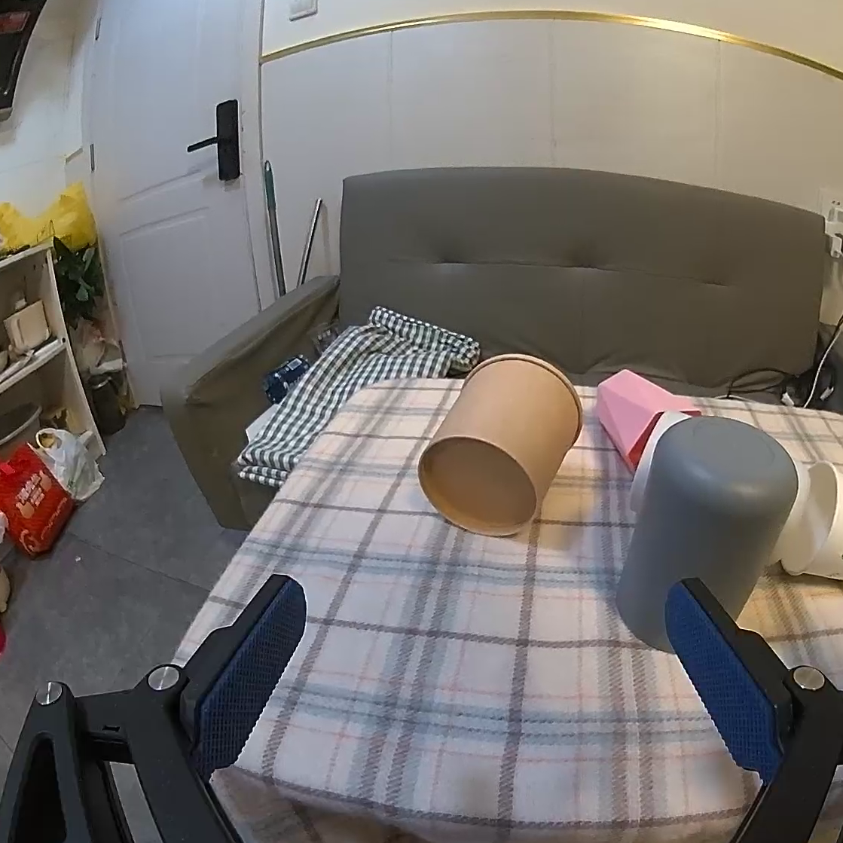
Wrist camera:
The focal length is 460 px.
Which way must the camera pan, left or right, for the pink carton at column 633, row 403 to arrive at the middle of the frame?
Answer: right
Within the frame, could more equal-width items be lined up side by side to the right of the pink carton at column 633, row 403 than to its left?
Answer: no
